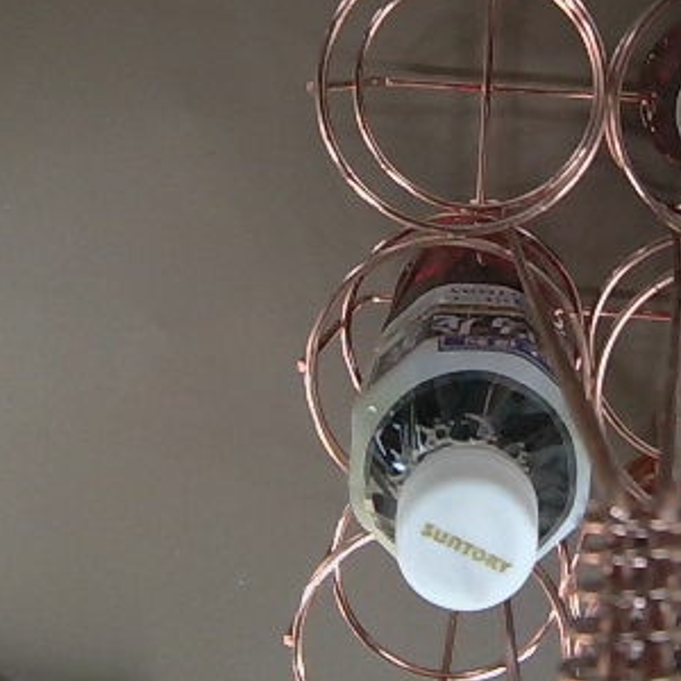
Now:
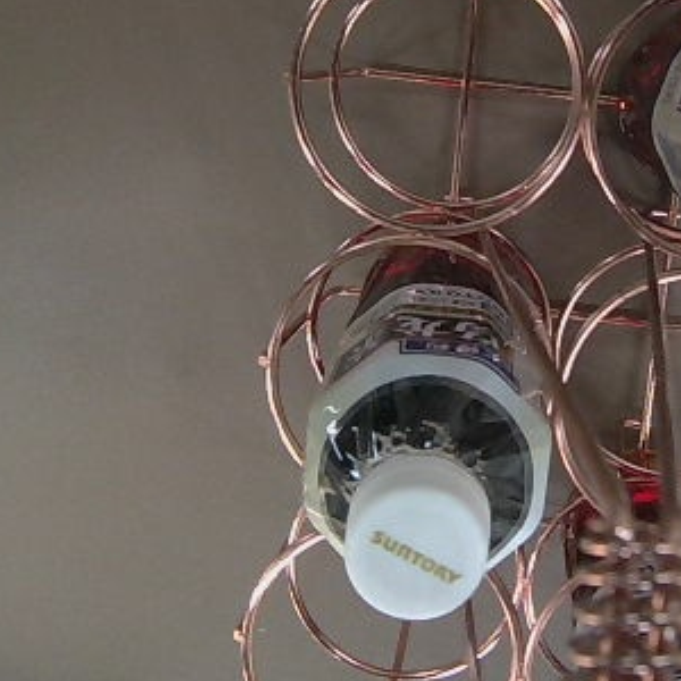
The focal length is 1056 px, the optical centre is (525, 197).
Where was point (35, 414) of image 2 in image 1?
[22, 363]
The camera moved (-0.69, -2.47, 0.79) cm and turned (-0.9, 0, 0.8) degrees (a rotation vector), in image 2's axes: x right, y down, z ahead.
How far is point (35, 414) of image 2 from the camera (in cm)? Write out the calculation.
Same point in image 1: (22, 363)
Lens distortion: small
Without the rotation = (22, 363) rotated by (0.9, 0, -0.8) degrees = (25, 353)
Parallax in y = 353 - 414 = -61 px
Pixels from centre = 353 - 197 = 156 px
Depth = (focal length * move down - pixels from centre * move ahead) / parallax = (1056 * (-2.47) - 156 * 0.79) / (-61) = (-2608.32 - 123.24) / (-61) = -2731.56 / (-61) = 44.8 cm
